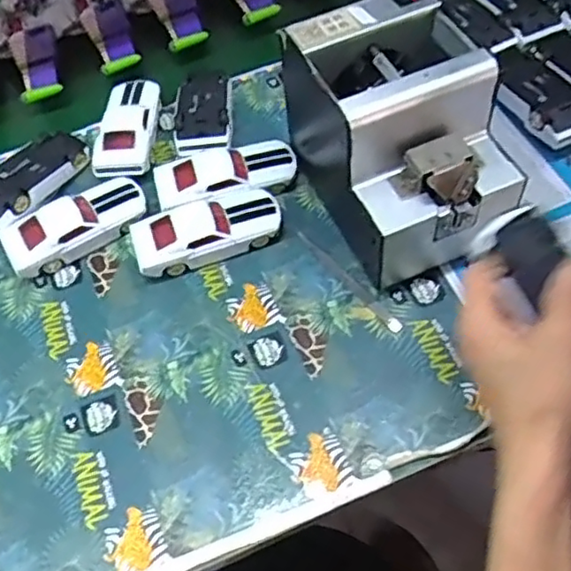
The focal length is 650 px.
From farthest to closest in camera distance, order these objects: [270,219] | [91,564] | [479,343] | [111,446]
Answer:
[270,219]
[111,446]
[91,564]
[479,343]

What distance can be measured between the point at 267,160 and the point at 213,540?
33.4 centimetres

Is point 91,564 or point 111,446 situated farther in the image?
point 111,446

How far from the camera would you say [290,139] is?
0.613 meters

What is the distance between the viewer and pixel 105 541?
1.500 ft

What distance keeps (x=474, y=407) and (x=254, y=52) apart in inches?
18.53

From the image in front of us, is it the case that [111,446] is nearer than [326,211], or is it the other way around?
[111,446]

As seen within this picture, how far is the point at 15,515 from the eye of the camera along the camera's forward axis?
0.472 m

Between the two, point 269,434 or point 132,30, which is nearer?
point 269,434

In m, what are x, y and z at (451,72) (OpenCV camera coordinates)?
(0.117, -0.150, 0.462)

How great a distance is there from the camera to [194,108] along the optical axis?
631 millimetres

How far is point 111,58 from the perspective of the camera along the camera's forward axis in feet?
2.314

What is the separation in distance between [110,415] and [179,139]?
263 mm

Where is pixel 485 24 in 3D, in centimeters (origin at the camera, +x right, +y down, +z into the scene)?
(20.0, -26.1, 65.3)

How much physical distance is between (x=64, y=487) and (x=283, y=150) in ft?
1.137

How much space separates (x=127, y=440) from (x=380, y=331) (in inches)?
8.48

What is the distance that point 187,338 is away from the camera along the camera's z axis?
0.539 meters

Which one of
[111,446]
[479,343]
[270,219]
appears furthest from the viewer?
[270,219]

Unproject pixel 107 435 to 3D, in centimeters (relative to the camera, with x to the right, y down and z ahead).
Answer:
(-13.7, 11.5, 49.9)

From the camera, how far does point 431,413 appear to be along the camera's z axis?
0.488 meters

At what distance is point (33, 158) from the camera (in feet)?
2.039

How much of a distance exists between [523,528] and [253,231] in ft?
1.025

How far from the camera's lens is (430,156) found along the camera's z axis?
47.4cm
